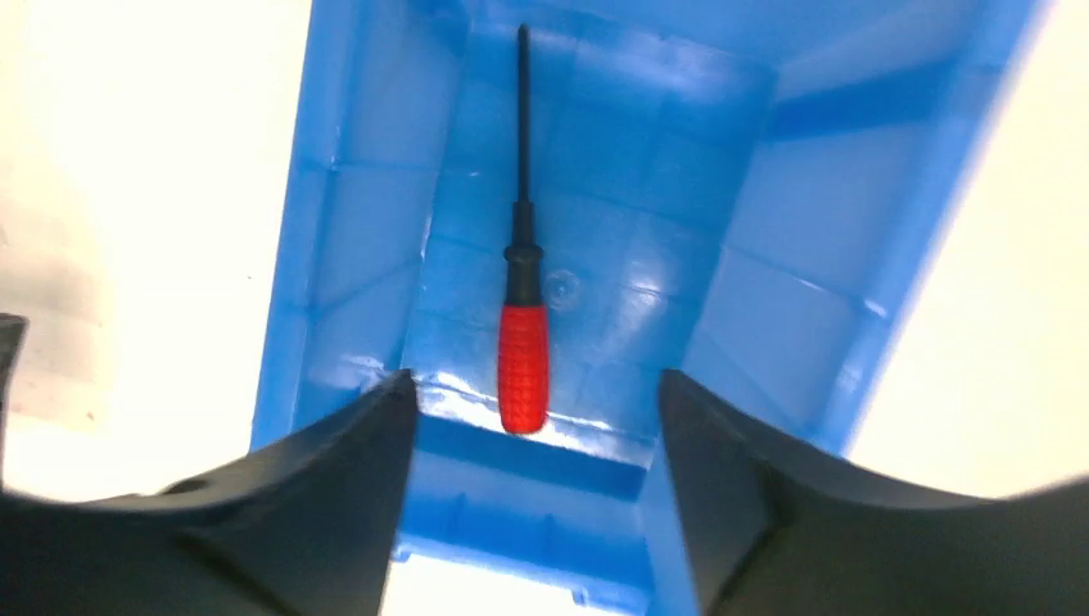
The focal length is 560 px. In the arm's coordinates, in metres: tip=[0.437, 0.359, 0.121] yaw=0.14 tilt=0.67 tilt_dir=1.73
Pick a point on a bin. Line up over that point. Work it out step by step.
Bin: pixel (754, 131)
Going straight down, the gripper lands at: (545, 309)
Offset right in the picture: about 0.088 m
Offset up in the picture: about 0.074 m
Picture right, in the arm's axes = (cos(yaw), sin(yaw)) = (cos(0.14), sin(0.14)) = (0.990, 0.140)
Picture up, in the arm's axes = (-sin(yaw), cos(yaw)) = (-0.140, 0.990)
Move = offset right * picture right + offset up * picture up = 0.088 * (0.990, 0.140) + 0.074 * (-0.140, 0.990) = (0.077, 0.086) m
Target = tip + move = (0.437, 0.359) + (0.077, 0.086) = (0.514, 0.445) m
Length of the move = sqrt(0.077^2 + 0.086^2) = 0.115 m
Already lined up (within 0.02 m)? 0.115 >= 0.02, so no
